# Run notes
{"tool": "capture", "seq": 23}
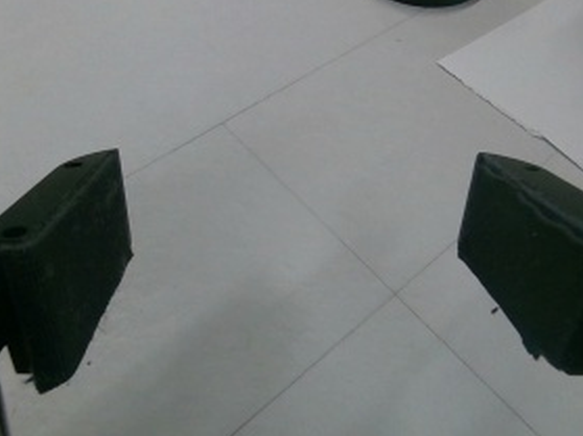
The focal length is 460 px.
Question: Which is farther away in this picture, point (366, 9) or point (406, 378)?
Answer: Point (366, 9)

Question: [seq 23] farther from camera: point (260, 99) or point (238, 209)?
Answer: Point (260, 99)

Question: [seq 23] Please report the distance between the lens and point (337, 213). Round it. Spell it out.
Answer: Sixteen centimetres

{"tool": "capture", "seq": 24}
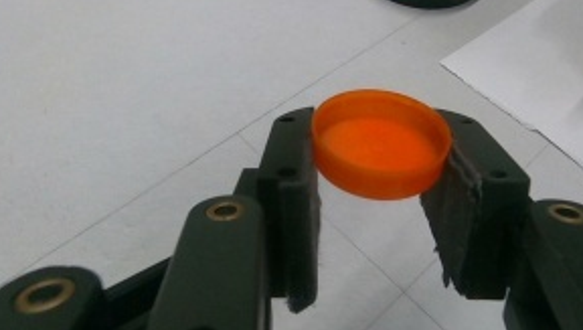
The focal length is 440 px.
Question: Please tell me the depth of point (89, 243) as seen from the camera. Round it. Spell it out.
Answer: Sixteen centimetres

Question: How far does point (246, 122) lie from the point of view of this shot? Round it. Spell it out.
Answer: Nineteen centimetres

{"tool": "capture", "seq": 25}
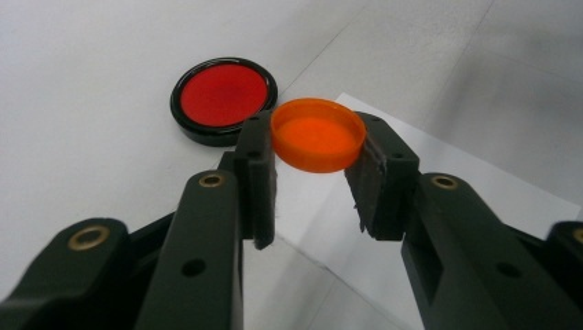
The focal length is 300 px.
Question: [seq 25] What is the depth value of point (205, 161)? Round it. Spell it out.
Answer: Eighteen centimetres

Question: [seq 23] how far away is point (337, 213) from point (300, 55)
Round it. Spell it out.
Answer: Eight centimetres

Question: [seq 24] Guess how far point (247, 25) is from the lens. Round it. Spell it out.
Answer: Twenty-three centimetres

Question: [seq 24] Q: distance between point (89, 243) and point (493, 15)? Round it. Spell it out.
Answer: Twenty-one centimetres

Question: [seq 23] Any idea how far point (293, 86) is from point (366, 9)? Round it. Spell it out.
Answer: Seven centimetres

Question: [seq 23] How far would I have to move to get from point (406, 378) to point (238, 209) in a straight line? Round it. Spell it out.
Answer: Eight centimetres

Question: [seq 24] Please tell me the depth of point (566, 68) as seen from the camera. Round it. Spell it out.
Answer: Twenty centimetres

